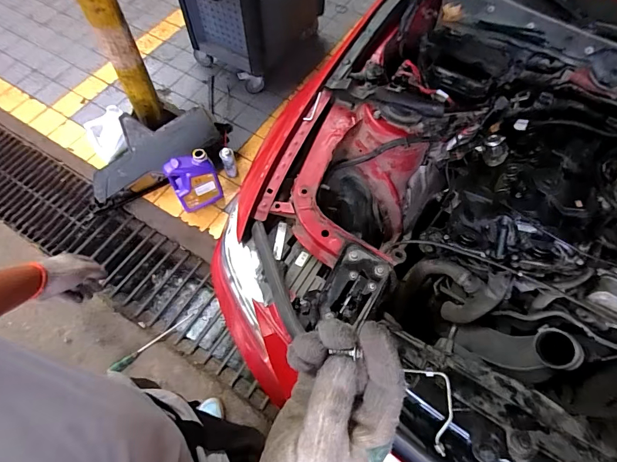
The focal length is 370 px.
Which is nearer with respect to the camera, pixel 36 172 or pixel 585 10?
pixel 585 10

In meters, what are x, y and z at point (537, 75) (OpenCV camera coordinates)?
(0.639, -0.433, 1.029)

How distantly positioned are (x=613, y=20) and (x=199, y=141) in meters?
1.452

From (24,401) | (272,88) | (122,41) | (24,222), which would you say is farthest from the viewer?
(272,88)

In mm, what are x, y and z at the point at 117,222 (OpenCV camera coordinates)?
(-893, -39, 1723)

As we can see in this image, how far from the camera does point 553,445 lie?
27.83 inches

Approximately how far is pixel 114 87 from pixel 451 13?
1693mm

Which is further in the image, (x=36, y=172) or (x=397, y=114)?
(x=36, y=172)

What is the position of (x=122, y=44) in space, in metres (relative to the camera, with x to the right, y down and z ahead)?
(-0.739, -0.745, 1.468)

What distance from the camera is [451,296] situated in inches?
39.15

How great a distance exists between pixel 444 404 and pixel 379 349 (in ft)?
1.993

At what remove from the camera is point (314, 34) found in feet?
7.193

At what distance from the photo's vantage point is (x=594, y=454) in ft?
2.326

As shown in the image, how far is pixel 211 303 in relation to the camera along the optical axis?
65.44 inches

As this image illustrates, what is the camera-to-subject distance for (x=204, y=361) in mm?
1430

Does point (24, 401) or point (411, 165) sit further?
point (411, 165)

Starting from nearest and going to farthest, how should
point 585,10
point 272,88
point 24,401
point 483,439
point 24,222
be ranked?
point 24,401
point 483,439
point 585,10
point 24,222
point 272,88

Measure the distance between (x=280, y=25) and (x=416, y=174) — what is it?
58.92 inches

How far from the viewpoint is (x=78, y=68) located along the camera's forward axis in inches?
78.81

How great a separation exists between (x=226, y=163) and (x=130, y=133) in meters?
0.426

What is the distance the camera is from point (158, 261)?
1.708 m

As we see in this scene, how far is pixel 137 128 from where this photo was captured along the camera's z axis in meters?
1.586

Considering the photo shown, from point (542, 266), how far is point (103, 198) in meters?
1.636
